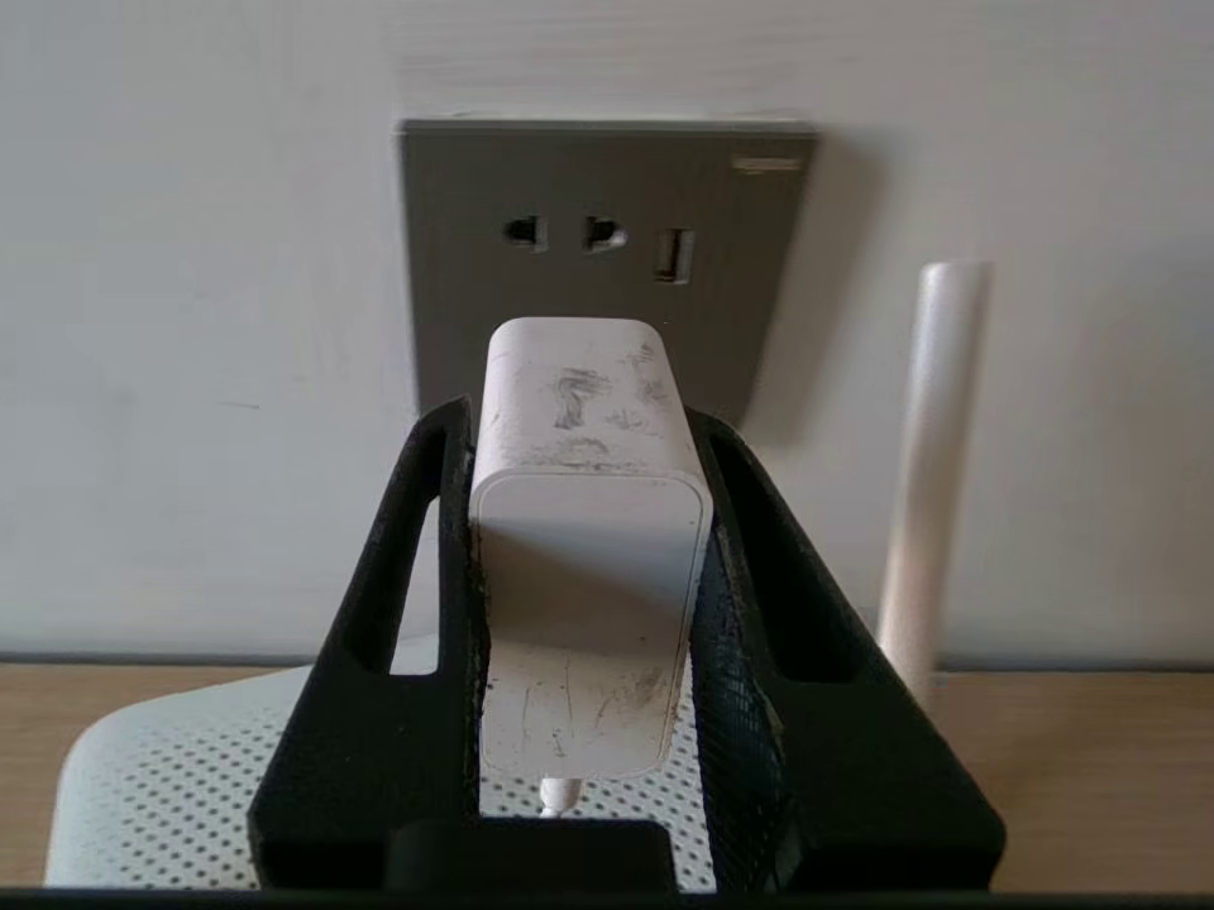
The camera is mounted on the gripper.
Query: Of the wall socket and the router, which lies nearer to the camera?
Result: The wall socket sits closer.
Query: Can you estimate how wide the adapter actually is? Report lengths in inches. Roughly is fine.
Result: I'd estimate 1 inch.
Query: The adapter — how long is it? Report lengths in inches. Roughly is fine.
Result: 3 inches or so.
Query: The adapter and the wall socket: distance? Report lengths in inches. Roughly is fine.
Result: Close to 4 inches.
